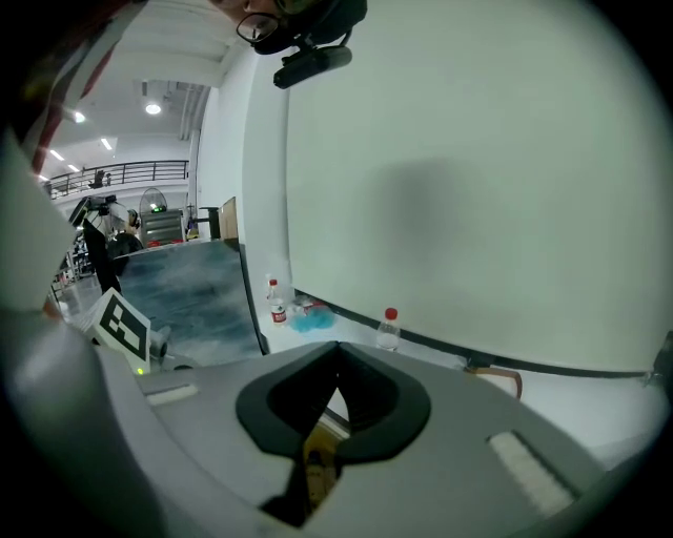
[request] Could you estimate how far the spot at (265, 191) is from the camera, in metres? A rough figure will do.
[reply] Around 0.66 m.
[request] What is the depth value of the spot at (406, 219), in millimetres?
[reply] Around 408 mm.
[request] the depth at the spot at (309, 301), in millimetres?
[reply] Around 849 mm.
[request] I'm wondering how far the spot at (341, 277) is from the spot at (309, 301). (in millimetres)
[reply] Around 334 mm.
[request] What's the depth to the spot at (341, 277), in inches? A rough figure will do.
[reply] Around 24 in.
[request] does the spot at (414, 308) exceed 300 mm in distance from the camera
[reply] Yes.
